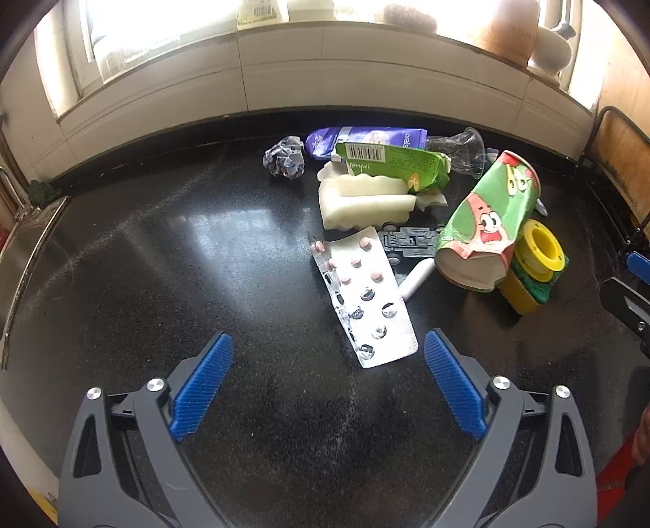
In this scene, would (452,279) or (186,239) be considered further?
(186,239)

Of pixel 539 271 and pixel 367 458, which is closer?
pixel 367 458

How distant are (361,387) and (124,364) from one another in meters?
0.193

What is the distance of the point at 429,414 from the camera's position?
5.27 inches

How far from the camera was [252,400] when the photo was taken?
142 millimetres

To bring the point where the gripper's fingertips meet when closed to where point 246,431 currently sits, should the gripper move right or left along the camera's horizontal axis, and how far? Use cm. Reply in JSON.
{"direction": "left", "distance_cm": 5.1}

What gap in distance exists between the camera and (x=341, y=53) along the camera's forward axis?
242 millimetres

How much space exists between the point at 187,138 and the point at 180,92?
0.266ft

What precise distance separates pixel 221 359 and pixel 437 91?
402 millimetres

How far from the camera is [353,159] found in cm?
24.1

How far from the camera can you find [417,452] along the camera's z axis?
119 millimetres

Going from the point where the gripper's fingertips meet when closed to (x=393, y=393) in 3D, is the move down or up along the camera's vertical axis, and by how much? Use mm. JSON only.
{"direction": "down", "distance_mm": 51}

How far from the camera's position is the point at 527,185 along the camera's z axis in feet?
0.497

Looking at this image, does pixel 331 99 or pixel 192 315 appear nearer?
pixel 192 315

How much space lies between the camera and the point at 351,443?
0.126 metres

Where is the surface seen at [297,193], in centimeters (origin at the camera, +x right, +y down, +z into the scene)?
(-2.9, -7.2, 25.2)

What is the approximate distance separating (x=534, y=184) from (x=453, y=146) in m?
0.120

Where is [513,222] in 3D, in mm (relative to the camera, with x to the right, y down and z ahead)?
(134, -29, 140)

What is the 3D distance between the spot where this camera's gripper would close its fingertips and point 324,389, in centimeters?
5.0

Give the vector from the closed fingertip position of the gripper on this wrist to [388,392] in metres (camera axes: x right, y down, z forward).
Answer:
(0.041, 0.050, 0.014)

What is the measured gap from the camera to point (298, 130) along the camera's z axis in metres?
0.326

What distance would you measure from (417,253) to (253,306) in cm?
13.8

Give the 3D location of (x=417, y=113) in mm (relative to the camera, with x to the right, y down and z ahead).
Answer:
(135, -220, 304)

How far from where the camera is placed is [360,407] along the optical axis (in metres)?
0.140

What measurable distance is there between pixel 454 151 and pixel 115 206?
0.462m

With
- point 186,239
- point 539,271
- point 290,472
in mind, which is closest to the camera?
point 290,472

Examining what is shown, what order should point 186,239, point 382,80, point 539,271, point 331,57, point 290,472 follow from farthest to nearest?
1. point 382,80
2. point 331,57
3. point 186,239
4. point 539,271
5. point 290,472
